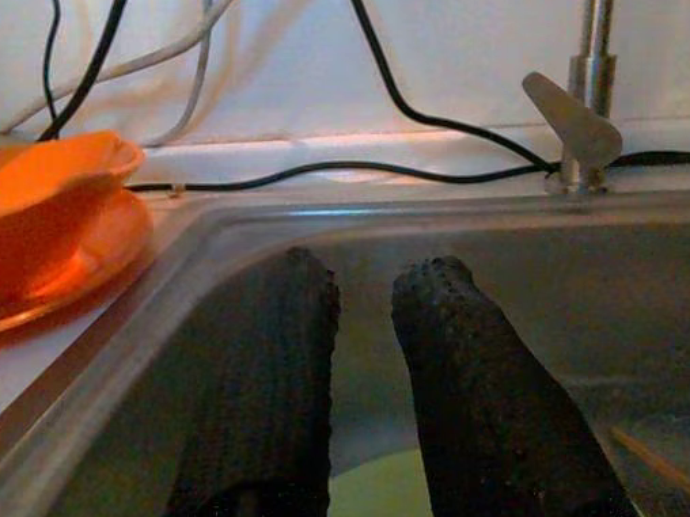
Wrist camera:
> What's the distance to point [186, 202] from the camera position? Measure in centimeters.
Maybe 40 centimeters.
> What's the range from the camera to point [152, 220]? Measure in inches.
About 14 inches.
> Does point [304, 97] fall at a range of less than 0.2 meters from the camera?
No.
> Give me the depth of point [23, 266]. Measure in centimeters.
It's 23 centimeters away.
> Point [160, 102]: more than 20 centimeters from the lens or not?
Yes.
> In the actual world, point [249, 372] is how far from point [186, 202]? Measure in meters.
Somewhere around 0.35 meters.
